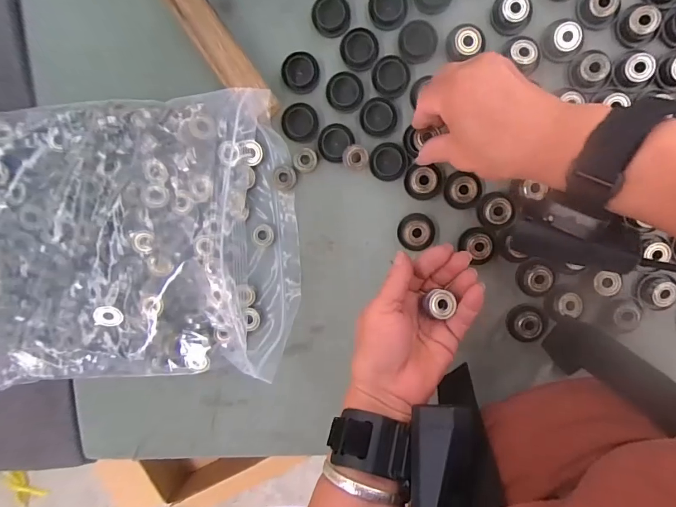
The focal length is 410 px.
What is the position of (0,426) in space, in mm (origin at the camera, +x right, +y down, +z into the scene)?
(-391, 201, 494)

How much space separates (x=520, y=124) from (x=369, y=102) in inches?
5.76

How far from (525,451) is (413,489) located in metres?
0.072

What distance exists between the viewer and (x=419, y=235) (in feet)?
1.120

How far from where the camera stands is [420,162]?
0.327m

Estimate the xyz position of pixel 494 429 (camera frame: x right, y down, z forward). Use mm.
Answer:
(105, 118, 267)

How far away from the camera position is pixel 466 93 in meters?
0.241

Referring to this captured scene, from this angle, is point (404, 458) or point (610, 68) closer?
point (404, 458)

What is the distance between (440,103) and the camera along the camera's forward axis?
0.259 m

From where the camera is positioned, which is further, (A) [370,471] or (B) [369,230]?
(B) [369,230]

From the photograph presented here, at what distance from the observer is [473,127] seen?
24.7 cm

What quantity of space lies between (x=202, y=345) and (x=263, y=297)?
65 millimetres

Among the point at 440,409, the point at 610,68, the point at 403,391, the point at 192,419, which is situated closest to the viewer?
the point at 440,409

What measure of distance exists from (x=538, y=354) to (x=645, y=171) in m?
0.203

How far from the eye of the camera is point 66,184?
32.5 cm

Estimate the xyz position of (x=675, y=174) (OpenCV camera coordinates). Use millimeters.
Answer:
(164, -38, 189)

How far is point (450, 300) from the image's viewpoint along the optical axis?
1.006ft

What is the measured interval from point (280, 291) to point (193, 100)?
17.7 centimetres

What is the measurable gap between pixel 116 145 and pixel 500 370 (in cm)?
37.1

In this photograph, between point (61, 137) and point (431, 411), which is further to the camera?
point (61, 137)

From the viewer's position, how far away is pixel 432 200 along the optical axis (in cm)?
34.4

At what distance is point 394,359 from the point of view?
27.8 cm

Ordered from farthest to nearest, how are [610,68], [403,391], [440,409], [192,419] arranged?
1. [192,419]
2. [610,68]
3. [403,391]
4. [440,409]
